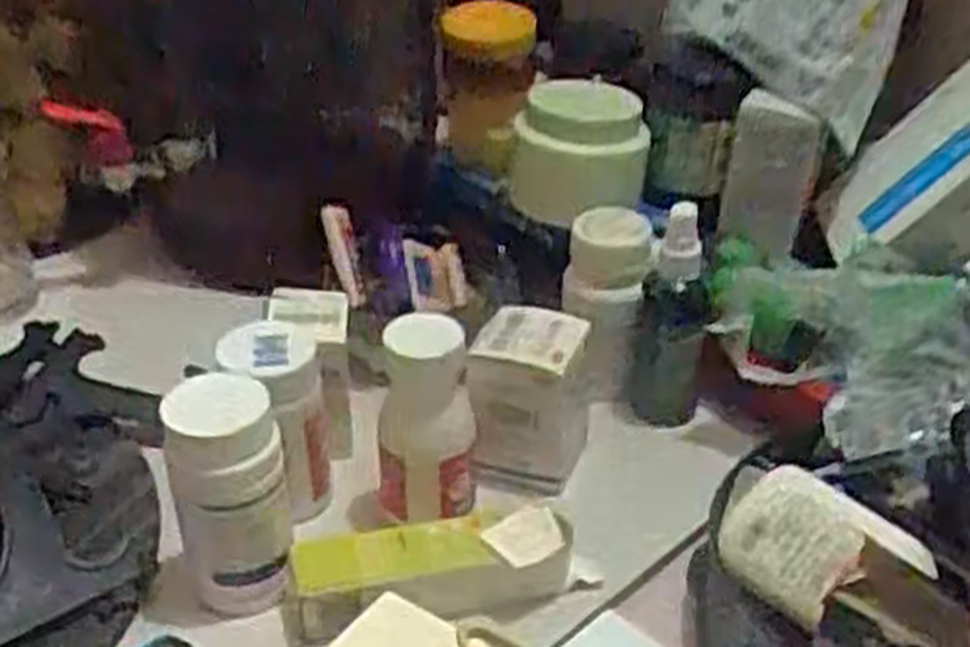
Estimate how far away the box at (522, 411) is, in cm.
65.3
